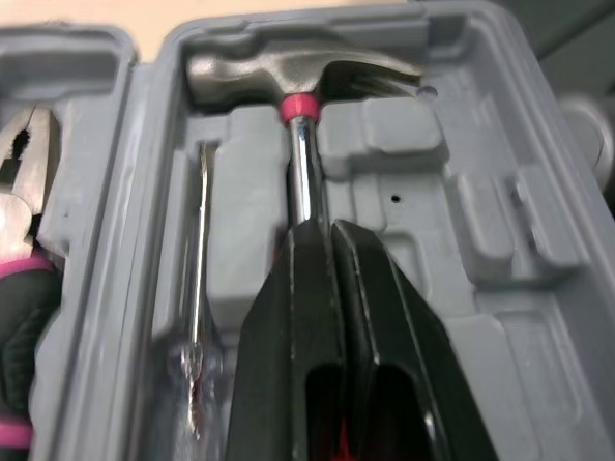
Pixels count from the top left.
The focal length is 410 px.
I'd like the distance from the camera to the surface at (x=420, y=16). I'd say 4.9 in.
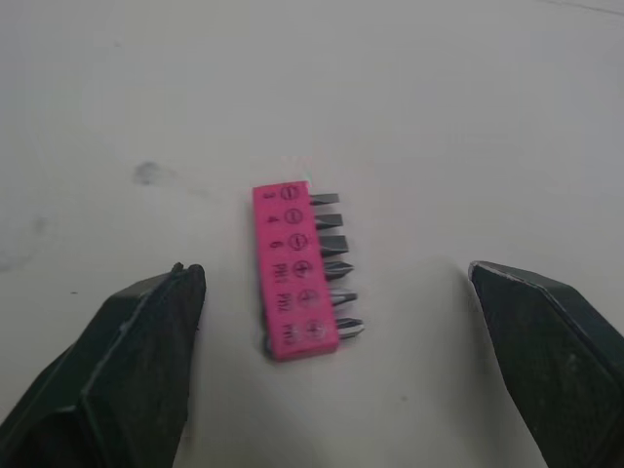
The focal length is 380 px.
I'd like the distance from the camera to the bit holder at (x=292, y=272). I'd say 4.0 in.
